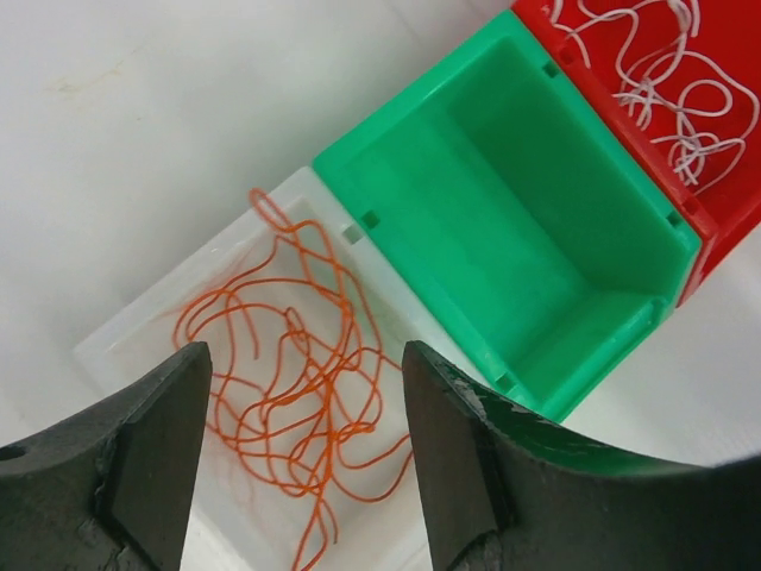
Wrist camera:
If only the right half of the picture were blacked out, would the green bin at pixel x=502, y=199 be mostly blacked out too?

Yes

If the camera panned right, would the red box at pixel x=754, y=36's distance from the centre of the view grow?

No

